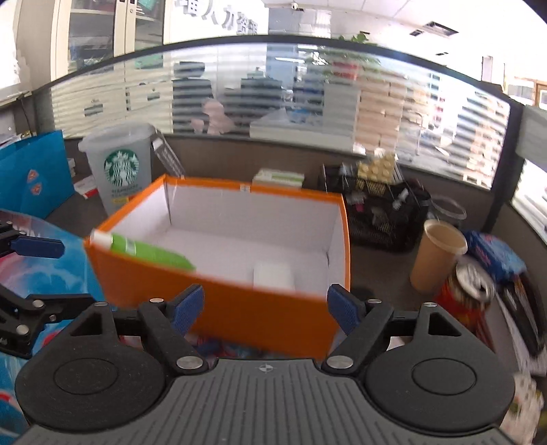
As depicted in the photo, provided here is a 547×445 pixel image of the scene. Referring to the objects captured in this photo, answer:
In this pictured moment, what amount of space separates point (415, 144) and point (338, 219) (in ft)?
0.826

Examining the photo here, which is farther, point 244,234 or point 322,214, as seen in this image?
point 244,234

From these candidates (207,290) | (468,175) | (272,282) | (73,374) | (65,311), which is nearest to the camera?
(73,374)

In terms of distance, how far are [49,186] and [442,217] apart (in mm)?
878

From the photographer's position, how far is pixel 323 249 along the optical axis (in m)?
0.403

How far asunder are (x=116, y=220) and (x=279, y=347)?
0.250 metres

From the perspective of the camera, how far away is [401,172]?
0.441 meters

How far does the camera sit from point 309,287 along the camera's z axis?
0.344 m

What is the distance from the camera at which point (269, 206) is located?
1.253ft

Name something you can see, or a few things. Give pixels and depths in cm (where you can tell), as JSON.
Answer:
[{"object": "red can", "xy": [467, 294], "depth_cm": 18.5}, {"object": "small white block", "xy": [274, 276], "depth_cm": 33.3}, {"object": "blue bag", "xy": [31, 178]}, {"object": "paper cup", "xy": [436, 255], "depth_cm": 29.4}]

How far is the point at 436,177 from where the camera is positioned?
423 mm

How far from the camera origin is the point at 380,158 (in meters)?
0.439

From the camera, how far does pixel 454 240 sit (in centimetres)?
30.5

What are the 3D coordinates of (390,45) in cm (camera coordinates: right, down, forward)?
(251.3, -360.6, 364.3)

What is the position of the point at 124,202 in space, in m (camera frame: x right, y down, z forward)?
(-0.273, -0.048, 0.447)

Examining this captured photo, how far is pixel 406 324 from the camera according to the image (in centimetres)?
7.8

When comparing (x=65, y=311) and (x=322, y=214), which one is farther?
(x=322, y=214)

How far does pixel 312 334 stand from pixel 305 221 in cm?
19.6
